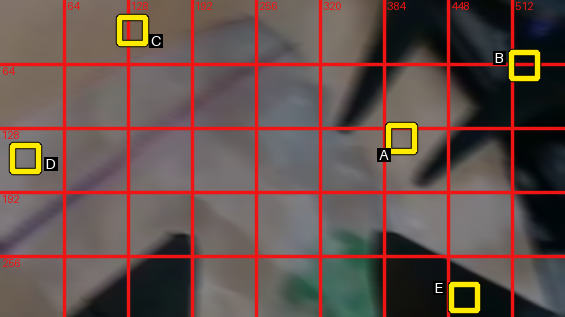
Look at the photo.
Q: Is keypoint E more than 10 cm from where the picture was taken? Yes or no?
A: No
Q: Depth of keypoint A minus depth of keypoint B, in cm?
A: 11.1
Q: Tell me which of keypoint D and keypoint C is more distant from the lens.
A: keypoint C
